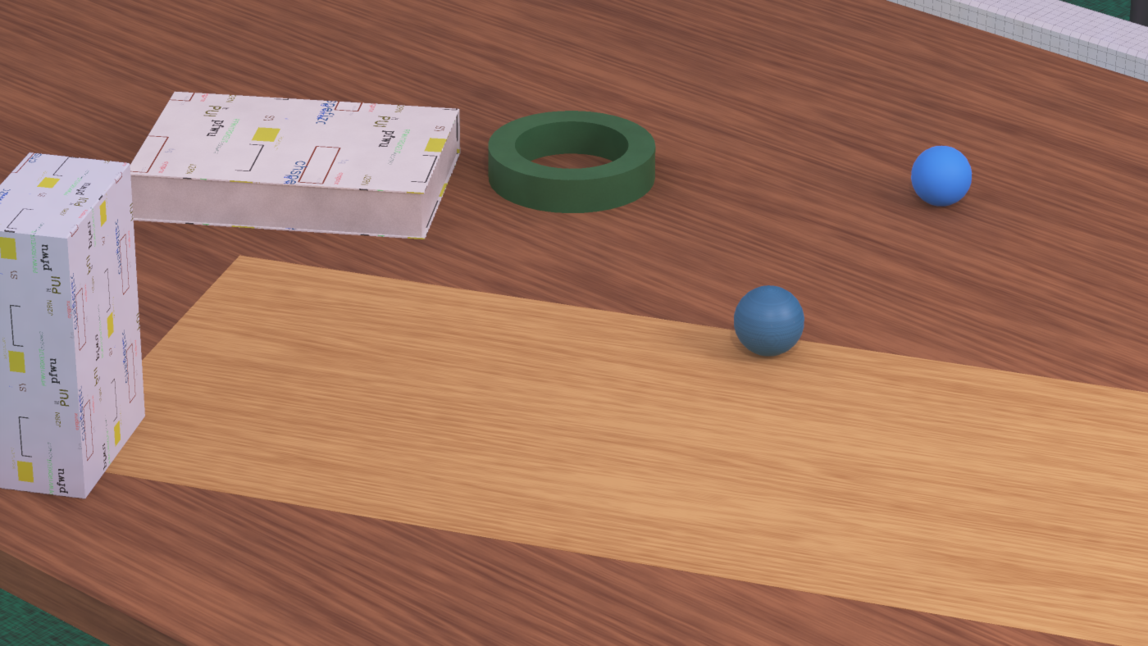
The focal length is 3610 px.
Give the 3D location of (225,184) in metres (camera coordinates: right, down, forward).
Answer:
(-0.225, -0.090, 2.338)

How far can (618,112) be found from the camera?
2513 mm

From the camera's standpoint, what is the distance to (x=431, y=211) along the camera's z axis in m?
2.365

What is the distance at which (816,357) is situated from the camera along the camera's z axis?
2.190 meters

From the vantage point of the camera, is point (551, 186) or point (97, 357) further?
point (551, 186)

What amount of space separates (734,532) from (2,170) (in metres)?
0.671

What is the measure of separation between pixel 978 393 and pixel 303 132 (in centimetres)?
51.8

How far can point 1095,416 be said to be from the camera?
2.125m

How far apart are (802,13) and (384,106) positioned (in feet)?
1.272

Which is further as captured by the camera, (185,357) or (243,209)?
(243,209)

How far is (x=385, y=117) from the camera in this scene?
2.423 meters

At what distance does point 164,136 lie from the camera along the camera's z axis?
2.395 meters

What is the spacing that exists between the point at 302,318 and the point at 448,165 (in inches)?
9.04

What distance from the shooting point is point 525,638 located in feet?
6.258

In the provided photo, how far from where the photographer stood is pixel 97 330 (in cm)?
202.3

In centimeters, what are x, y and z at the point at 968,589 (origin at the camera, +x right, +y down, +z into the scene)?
(21.3, 14.4, 195.1)

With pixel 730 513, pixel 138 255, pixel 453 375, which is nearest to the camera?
pixel 730 513
